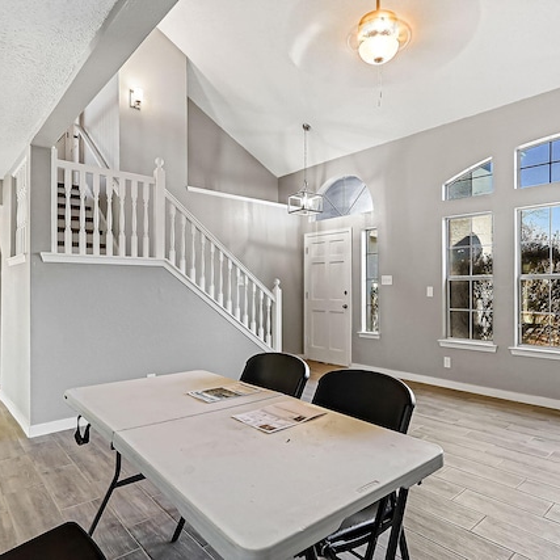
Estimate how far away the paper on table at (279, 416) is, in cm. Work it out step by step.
Edges: (231, 417), (326, 411)
Real span ≈ 38.0 cm
Span in pixels = √((326 - 231)² + (417 - 411)²) = 95 px
Focal length ≈ 410 px
Distance from the camera = focal length × real span / span in pixels = 410 × 38.0 / 95 = 164.0 cm
